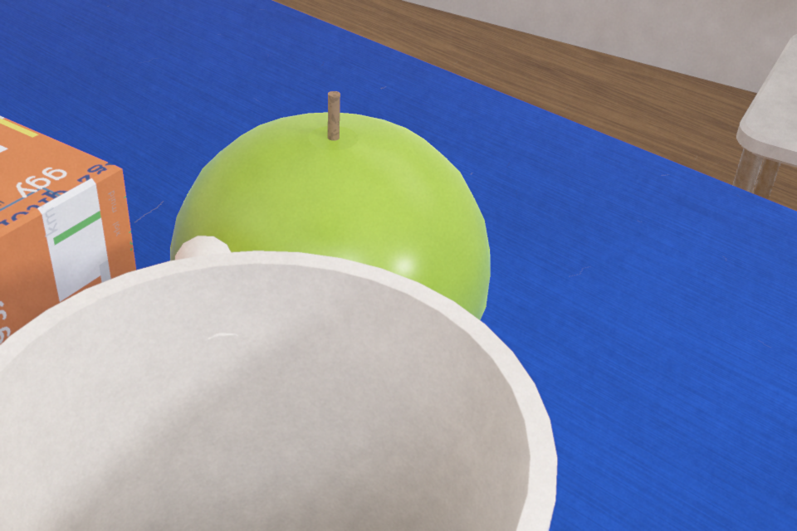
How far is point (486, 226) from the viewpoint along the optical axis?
299 mm

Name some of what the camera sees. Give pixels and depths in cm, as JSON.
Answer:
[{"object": "mug", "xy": [268, 405], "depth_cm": 15.2}]

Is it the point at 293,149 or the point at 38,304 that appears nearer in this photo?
the point at 38,304

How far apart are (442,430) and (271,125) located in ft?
0.318

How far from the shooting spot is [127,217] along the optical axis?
0.172 m

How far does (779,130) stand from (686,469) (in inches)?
45.02

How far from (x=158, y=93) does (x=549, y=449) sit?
0.284 meters

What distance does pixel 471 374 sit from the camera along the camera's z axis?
0.128 meters

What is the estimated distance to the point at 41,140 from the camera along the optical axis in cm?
17.1

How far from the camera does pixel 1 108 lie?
1.126ft

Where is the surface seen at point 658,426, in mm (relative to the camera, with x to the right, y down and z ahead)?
(63, 39, 233)

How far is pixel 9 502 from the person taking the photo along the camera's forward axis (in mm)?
122

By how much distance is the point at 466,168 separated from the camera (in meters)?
0.327

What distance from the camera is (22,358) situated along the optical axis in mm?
119

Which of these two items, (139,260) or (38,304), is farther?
(139,260)

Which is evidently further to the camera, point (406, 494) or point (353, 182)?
point (353, 182)

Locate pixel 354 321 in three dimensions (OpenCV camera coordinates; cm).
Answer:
(-0.6, 0.8, 13.9)

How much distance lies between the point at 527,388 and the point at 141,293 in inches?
2.12
